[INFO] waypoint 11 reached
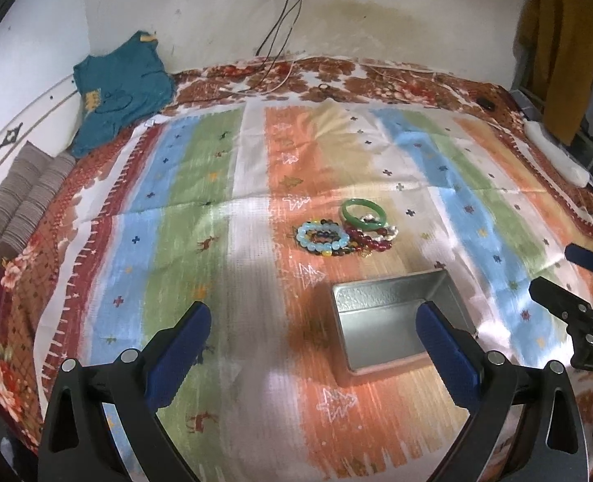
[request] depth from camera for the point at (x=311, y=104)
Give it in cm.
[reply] 66.7
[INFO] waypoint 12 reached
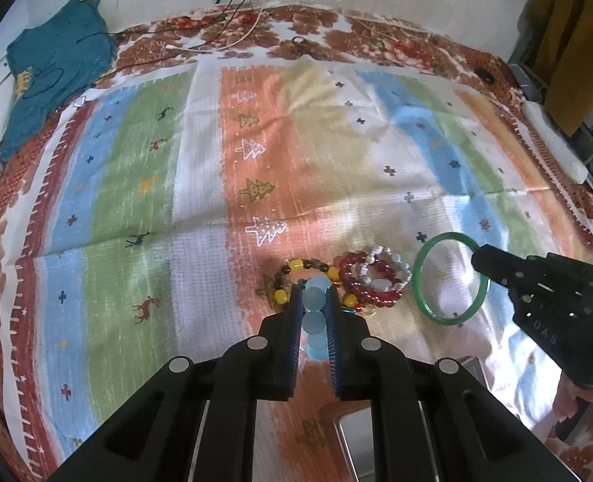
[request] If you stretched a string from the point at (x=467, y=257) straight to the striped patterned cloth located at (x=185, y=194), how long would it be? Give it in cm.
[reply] 37.9
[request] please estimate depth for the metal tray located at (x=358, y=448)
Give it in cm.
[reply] 13.3
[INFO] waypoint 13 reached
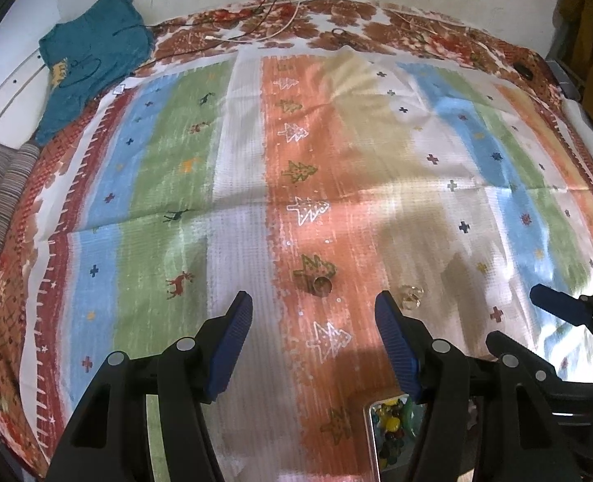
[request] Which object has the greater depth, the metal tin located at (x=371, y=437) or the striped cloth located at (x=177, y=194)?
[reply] striped cloth
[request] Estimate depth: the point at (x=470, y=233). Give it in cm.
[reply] 25.7
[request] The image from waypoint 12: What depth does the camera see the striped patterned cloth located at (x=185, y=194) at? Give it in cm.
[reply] 28.2
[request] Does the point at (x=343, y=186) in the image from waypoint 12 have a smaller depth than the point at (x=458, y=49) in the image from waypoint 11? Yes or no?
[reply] yes
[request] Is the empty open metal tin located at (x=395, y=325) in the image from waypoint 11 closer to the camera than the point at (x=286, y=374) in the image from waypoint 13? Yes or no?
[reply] no
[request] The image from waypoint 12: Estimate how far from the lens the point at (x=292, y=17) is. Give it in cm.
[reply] 55.3
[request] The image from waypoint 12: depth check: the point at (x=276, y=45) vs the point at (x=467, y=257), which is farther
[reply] point at (x=276, y=45)
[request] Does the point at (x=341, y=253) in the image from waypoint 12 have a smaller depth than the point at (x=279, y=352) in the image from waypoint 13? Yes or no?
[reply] no
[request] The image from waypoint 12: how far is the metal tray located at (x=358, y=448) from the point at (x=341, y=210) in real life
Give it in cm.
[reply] 24.4
